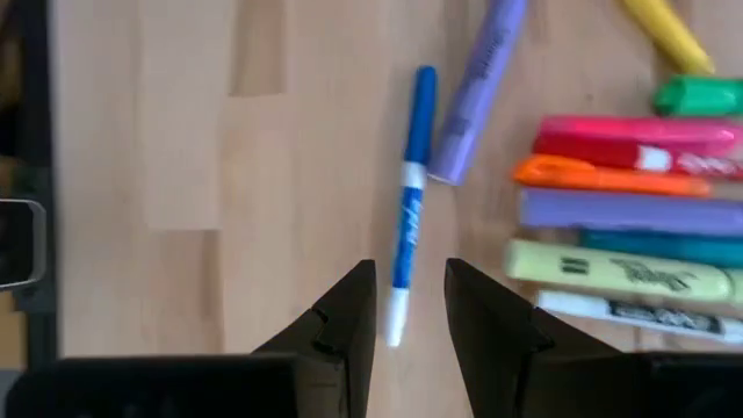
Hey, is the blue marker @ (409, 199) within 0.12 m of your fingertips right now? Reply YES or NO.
YES

